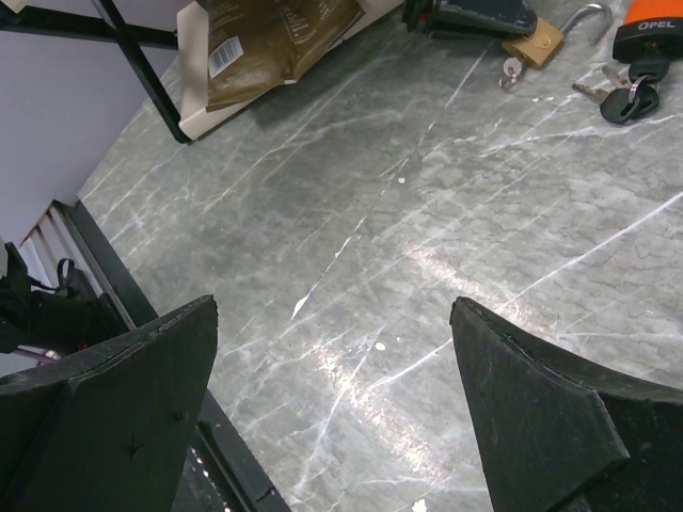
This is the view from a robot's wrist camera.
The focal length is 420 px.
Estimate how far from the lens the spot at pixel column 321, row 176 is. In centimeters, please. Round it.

approximately 41 cm

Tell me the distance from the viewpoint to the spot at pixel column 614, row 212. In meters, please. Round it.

approximately 0.27 m

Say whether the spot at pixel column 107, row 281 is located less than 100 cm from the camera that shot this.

yes

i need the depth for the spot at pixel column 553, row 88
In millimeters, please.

approximately 324 mm

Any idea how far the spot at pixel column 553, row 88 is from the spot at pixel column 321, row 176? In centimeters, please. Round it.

approximately 21 cm

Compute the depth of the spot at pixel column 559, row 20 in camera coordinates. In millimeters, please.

approximately 344 mm

